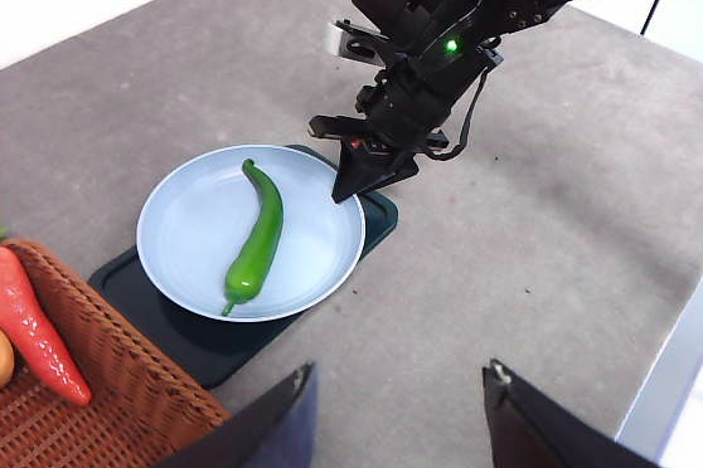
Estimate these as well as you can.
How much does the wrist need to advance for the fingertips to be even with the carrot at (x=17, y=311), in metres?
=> 0.279
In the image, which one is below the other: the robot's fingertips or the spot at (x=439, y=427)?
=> the spot at (x=439, y=427)
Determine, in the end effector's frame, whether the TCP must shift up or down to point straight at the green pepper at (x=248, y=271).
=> down
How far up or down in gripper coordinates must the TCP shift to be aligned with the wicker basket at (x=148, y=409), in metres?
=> down: 0.177
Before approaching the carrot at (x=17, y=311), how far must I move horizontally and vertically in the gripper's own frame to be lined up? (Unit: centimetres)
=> left: 29.1, down: 11.3
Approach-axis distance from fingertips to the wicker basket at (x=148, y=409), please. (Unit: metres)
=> 0.245
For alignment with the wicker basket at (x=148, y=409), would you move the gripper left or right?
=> left
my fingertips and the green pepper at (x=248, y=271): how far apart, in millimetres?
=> 399
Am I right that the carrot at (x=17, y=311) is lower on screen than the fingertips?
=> no
